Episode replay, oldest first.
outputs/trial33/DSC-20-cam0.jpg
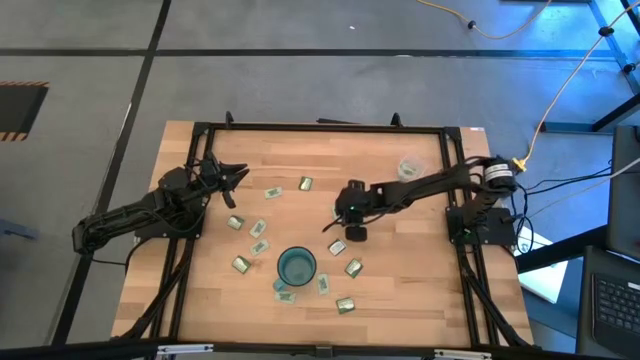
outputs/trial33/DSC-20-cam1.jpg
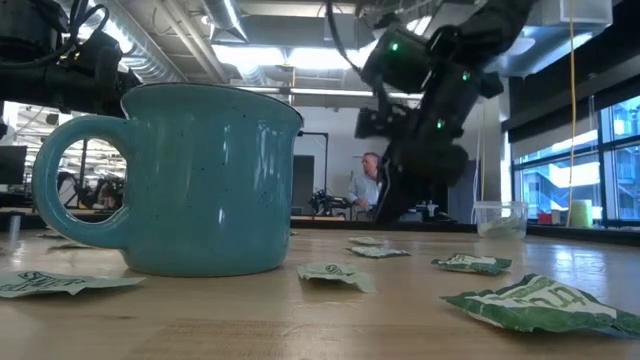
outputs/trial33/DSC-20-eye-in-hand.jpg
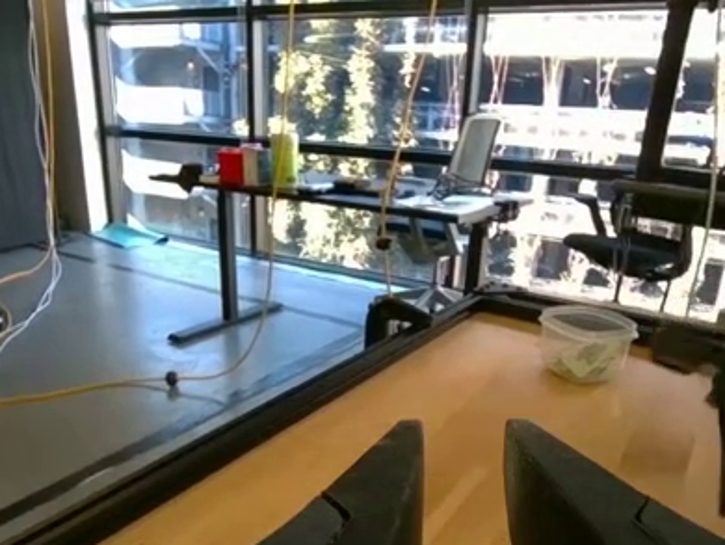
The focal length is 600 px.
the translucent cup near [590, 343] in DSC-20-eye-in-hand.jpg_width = 0.088 metres
